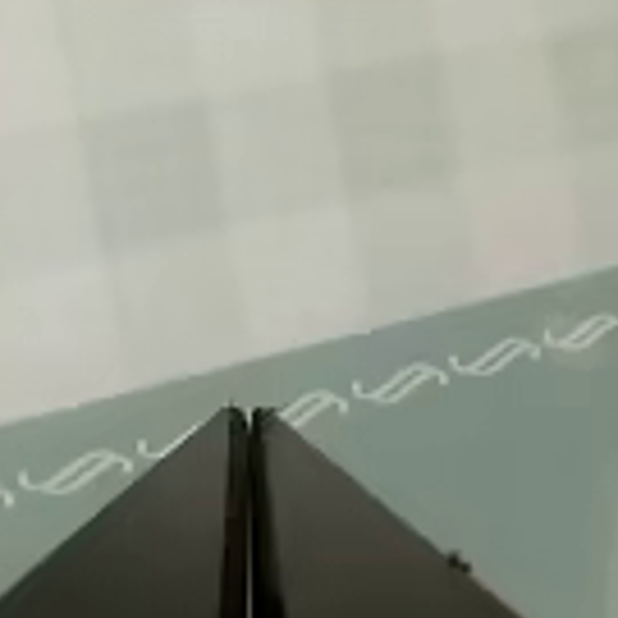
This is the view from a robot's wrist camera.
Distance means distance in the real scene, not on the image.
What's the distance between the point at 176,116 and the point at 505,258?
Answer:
11.9 cm
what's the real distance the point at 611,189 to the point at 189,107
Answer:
14.9 cm
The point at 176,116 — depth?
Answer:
32.3 cm
